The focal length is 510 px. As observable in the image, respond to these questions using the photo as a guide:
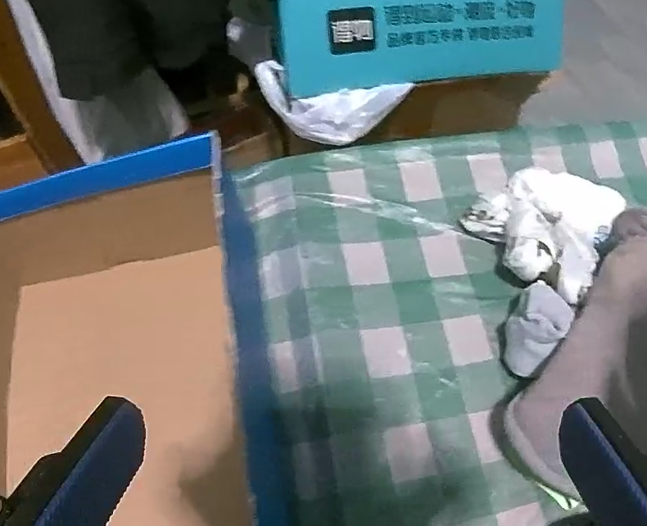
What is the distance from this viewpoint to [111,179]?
298 mm

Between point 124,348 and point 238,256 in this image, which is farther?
point 124,348

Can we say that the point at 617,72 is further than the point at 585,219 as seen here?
Yes

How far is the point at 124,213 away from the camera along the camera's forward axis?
1.078 feet

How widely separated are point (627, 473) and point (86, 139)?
789mm

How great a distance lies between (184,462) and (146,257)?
0.16 meters

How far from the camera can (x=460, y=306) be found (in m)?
0.35

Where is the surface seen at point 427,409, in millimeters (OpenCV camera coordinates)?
(66, 94, 308)

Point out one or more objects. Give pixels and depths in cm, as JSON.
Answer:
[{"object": "box", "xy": [124, 325], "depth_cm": 35.6}]

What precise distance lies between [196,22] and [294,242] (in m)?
0.34

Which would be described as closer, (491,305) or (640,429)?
(640,429)

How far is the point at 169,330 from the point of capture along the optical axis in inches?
13.84

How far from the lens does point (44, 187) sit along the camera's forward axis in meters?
0.29

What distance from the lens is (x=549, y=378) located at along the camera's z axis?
27.0 cm

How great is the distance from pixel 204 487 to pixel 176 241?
0.18 metres

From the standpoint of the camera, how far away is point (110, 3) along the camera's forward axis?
18.86 inches

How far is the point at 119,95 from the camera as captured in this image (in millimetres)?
719

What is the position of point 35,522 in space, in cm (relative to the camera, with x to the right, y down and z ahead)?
(-4.7, 4.2, 6.3)
